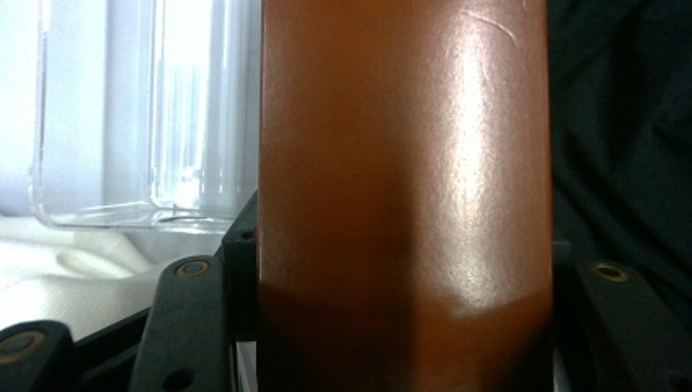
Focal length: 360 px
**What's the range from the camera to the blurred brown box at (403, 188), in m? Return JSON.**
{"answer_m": 0.065}

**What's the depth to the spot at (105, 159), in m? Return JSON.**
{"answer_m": 0.207}

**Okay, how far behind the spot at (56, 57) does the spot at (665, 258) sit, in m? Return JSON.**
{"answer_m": 0.064}

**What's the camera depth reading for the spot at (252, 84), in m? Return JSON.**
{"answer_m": 0.206}

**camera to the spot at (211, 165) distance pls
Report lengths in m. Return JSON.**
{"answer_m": 0.208}

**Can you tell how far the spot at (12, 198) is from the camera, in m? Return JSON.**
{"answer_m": 0.208}

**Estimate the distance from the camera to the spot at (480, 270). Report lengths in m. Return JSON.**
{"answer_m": 0.066}

